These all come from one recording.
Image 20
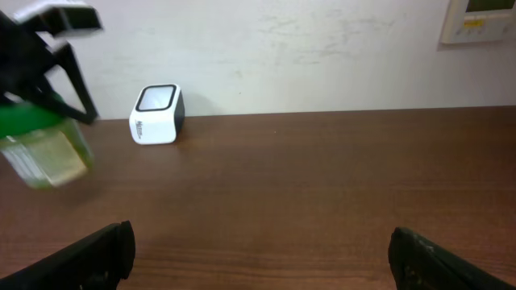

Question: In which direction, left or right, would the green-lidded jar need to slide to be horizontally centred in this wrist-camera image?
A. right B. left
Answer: A

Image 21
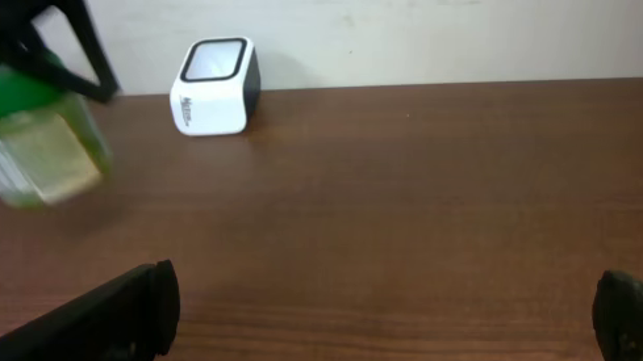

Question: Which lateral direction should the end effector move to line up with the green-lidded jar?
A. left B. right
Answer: A

